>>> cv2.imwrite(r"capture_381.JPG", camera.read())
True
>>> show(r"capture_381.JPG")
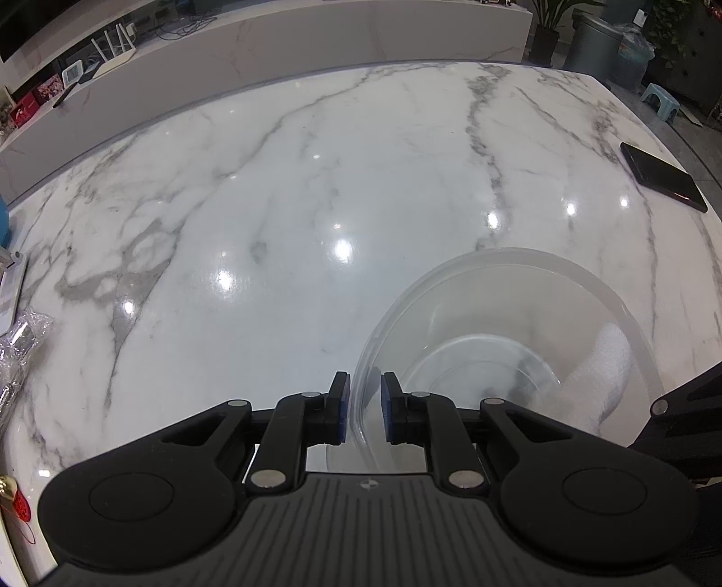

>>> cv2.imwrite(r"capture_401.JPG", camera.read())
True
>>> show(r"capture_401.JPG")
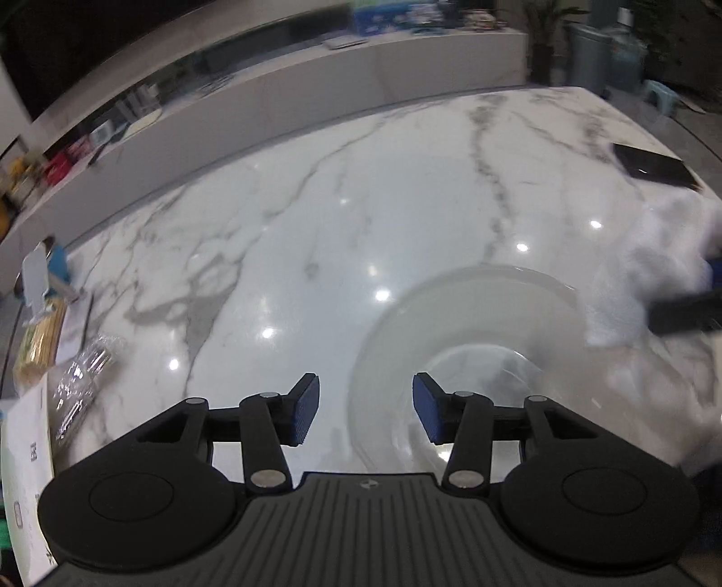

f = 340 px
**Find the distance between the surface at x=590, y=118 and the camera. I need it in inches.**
17.5 inches

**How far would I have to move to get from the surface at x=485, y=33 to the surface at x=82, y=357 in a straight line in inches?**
72.2 inches

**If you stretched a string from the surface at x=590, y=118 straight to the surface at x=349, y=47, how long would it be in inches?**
45.0 inches

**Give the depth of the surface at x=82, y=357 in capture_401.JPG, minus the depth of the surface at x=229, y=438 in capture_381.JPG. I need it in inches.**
8.1 inches

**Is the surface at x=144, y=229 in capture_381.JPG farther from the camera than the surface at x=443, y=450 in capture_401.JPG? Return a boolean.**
True

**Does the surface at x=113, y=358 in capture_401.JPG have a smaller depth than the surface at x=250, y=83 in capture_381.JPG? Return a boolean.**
True

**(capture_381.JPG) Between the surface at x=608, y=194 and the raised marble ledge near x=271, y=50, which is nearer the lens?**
The surface at x=608, y=194

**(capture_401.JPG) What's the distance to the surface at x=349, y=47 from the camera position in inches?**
45.3 inches

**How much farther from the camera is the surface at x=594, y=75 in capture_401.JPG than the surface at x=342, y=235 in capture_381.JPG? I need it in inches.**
37.4 inches

